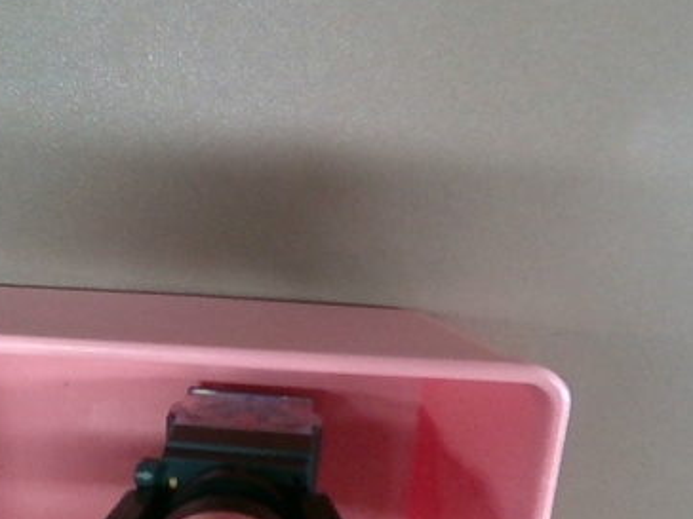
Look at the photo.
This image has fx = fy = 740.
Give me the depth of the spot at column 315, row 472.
16.1 centimeters
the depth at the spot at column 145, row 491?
15.2 centimeters
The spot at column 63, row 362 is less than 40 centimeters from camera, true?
yes
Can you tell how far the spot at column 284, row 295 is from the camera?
20.0 centimeters
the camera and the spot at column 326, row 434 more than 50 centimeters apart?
no
